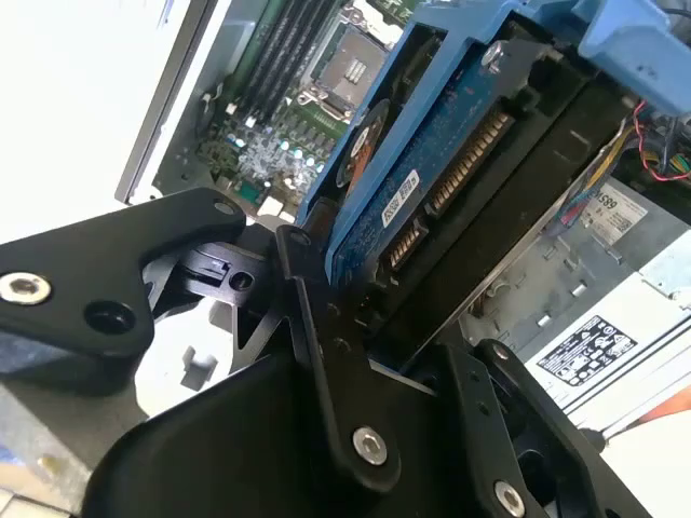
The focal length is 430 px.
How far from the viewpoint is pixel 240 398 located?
6.8 cm

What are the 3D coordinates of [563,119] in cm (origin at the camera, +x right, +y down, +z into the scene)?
(4.0, -2.6, 7.7)

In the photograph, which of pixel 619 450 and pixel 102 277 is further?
pixel 619 450

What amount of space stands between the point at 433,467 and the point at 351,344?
0.085 feet

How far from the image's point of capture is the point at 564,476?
87 millimetres

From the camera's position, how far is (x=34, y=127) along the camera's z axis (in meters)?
0.444

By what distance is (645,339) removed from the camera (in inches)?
13.39

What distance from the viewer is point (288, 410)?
0.071m

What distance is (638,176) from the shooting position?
0.390 meters

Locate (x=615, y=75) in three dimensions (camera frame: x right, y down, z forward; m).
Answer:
(0.045, -0.031, 0.070)

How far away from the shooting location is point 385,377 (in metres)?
0.089

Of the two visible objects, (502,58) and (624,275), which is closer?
(502,58)

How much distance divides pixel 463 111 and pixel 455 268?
0.034 meters

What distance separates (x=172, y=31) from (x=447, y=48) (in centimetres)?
20.0

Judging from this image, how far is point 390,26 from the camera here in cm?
35.9

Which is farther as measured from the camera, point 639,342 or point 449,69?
point 639,342

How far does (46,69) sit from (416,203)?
0.480 m

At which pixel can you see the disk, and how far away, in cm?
(432, 177), 9.3 cm
